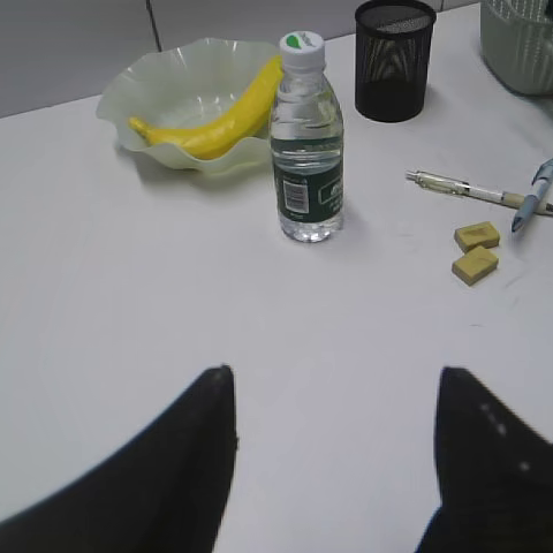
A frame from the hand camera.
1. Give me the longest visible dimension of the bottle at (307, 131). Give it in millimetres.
170 millimetres
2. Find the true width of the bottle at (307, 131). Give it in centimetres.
5.4 centimetres
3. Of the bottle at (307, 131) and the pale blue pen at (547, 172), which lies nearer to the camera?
the bottle
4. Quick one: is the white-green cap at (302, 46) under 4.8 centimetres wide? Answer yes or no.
yes
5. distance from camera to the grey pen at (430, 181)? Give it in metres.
0.535 metres
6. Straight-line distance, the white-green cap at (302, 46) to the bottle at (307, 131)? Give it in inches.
2.3 inches
